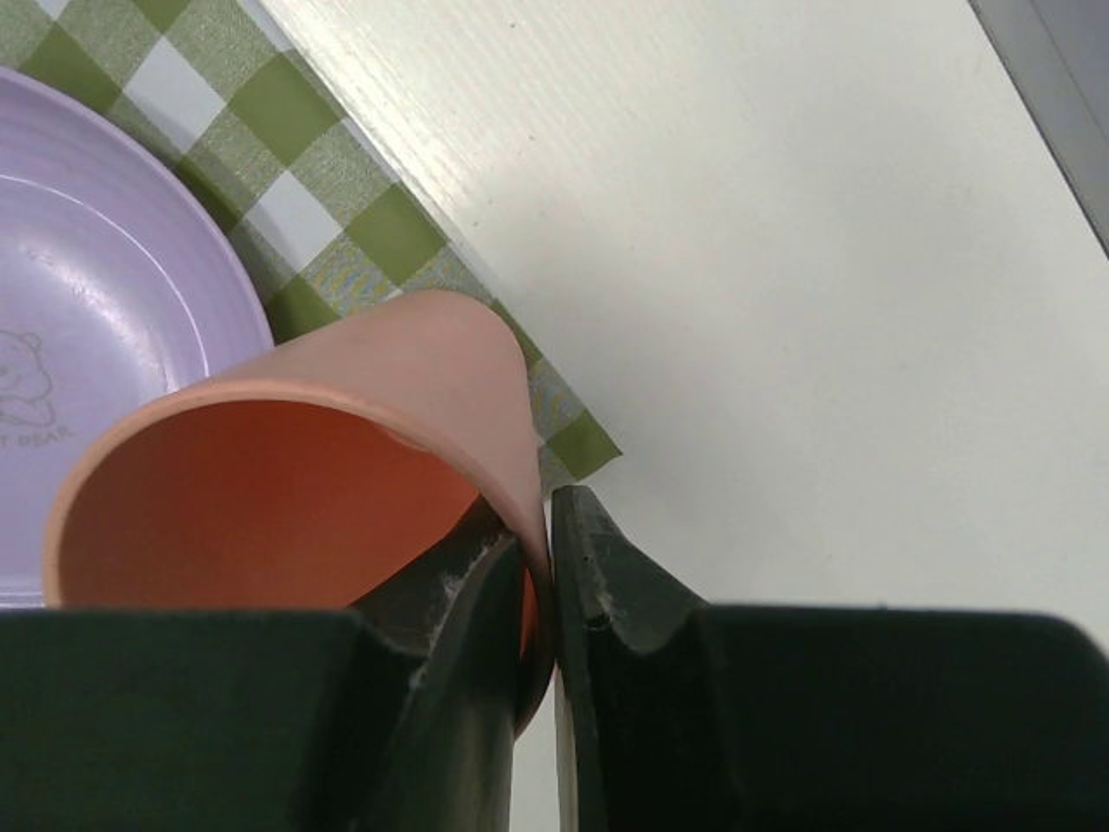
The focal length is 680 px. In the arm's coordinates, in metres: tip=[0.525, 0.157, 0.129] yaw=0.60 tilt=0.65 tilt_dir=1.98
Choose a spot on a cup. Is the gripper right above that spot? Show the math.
Cup: at (283, 484)
Where the gripper would land: (503, 394)
Offset right in the image ≈ -0.063 m
Offset up in the image ≈ -0.008 m
Image right, in the arm's axes = (cos(yaw), sin(yaw)) = (cos(0.60), sin(0.60)) = (0.825, 0.565)
Image up, in the arm's axes = (-sin(yaw), cos(yaw)) = (-0.565, 0.825)
Move = offset right × image right + offset up × image up = -0.063 × (0.825, 0.565) + (-0.008) × (-0.565, 0.825) = (-0.047, -0.042) m
Target = tip + move = (0.525, 0.157) + (-0.047, -0.042) = (0.478, 0.115) m
Length of the move = √((-0.047)² + (-0.042)²) = 0.063 m
Lined up (within 0.02 m)? 0.063 ≥ 0.02, so no
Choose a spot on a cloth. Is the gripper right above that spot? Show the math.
Cloth: at (201, 78)
Where the gripper would land: (503, 394)
Offset right in the image ≈ -0.094 m
Offset up in the image ≈ 0.104 m
Image right, in the arm's axes = (cos(yaw), sin(yaw)) = (cos(0.60), sin(0.60)) = (0.825, 0.565)
Image up, in the arm's axes = (-sin(yaw), cos(yaw)) = (-0.565, 0.825)
Move = offset right × image right + offset up × image up = -0.094 × (0.825, 0.565) + 0.104 × (-0.565, 0.825) = (-0.136, 0.033) m
Target = tip + move = (0.525, 0.157) + (-0.136, 0.033) = (0.389, 0.190) m
Length of the move = √((-0.136)² + 0.033²) = 0.140 m
Lined up (within 0.02 m)? 0.140 ≥ 0.02, so no
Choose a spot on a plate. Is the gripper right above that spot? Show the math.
Plate: at (129, 302)
Where the gripper would land: (503, 394)
Offset right in the image ≈ -0.124 m
Offset up in the image ≈ 0.035 m
Image right, in the arm's axes = (cos(yaw), sin(yaw)) = (cos(0.60), sin(0.60)) = (0.825, 0.565)
Image up, in the arm's axes = (-sin(yaw), cos(yaw)) = (-0.565, 0.825)
Move = offset right × image right + offset up × image up = -0.124 × (0.825, 0.565) + 0.035 × (-0.565, 0.825) = (-0.122, -0.041) m
Target = tip + move = (0.525, 0.157) + (-0.122, -0.041) = (0.403, 0.116) m
Length of the move = √((-0.122)² + (-0.041)²) = 0.129 m
Lined up (within 0.02 m)? 0.129 ≥ 0.02, so no
